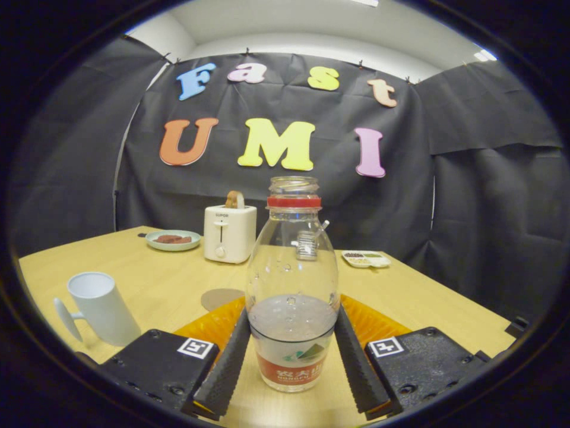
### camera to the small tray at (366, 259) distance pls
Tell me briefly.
The small tray at (366, 259) is at a depth of 0.571 m.

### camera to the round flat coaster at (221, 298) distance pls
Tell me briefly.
The round flat coaster at (221, 298) is at a depth of 0.301 m.

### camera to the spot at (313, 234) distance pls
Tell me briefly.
The spot at (313, 234) is at a depth of 0.102 m.

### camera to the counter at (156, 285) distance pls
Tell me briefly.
The counter at (156, 285) is at a depth of 0.301 m.

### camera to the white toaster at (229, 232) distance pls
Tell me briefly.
The white toaster at (229, 232) is at a depth of 0.485 m.

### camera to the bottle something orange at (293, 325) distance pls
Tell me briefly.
The bottle something orange at (293, 325) is at a depth of 0.092 m.

